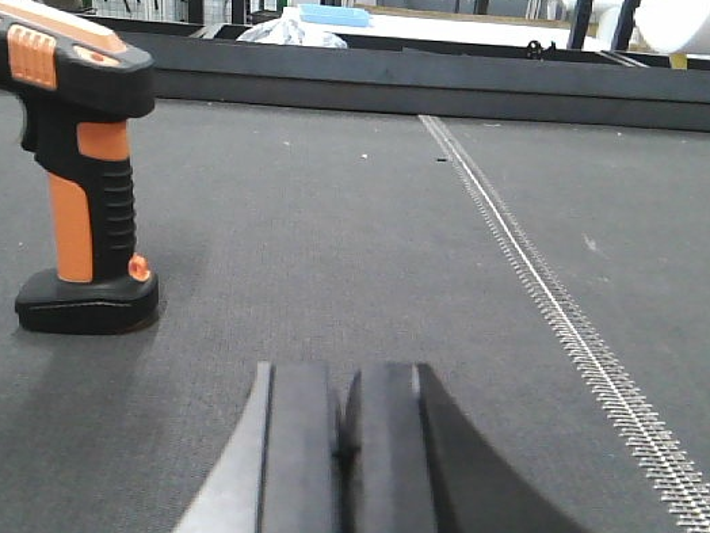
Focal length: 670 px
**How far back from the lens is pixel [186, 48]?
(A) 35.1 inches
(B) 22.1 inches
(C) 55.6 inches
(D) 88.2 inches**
(A) 35.1 inches

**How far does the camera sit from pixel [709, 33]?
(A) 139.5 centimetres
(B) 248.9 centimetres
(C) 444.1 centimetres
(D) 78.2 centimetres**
(A) 139.5 centimetres

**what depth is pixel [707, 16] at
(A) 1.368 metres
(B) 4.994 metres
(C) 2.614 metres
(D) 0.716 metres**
(A) 1.368 metres

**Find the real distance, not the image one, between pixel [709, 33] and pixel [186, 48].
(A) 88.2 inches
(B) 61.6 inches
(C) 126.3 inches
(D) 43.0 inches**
(D) 43.0 inches

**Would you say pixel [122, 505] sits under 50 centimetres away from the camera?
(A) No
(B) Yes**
(B) Yes

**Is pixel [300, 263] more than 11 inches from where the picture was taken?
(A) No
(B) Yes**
(B) Yes

